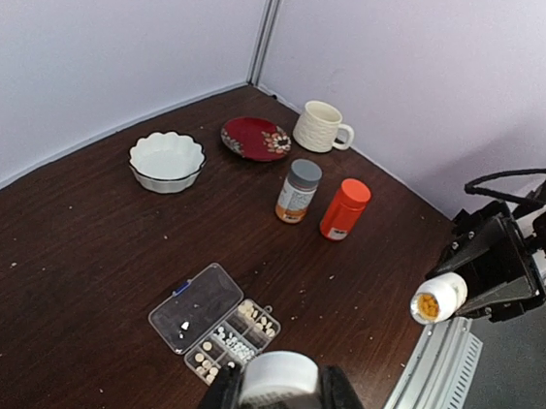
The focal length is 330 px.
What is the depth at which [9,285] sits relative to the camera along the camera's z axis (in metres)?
0.359

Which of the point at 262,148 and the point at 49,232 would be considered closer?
the point at 49,232

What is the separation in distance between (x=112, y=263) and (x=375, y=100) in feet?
2.262

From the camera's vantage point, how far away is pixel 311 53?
819 millimetres

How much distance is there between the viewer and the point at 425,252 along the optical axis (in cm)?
61.1

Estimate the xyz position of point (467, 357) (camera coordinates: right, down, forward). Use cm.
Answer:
(34.1, 26.5, 45.8)

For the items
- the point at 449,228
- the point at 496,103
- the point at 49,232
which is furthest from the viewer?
the point at 449,228

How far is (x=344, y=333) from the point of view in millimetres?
450

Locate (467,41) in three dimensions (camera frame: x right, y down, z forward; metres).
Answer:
(0.416, -0.354, 0.557)

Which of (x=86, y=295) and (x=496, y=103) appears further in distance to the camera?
(x=496, y=103)

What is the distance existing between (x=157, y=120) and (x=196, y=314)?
46.6 centimetres

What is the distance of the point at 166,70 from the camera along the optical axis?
685 millimetres

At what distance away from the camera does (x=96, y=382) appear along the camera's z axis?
1.047 feet

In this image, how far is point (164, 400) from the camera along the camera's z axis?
1.082ft

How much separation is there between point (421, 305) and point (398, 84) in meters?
0.669

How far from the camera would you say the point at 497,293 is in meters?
0.196

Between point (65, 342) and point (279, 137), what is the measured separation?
0.587m

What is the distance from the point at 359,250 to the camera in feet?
1.876

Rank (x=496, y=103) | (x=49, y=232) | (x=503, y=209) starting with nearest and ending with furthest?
1. (x=503, y=209)
2. (x=49, y=232)
3. (x=496, y=103)

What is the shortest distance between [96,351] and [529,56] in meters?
0.910

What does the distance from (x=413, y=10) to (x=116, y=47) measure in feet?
2.085

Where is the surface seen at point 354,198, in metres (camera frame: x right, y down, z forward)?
(0.127, -0.010, 0.500)
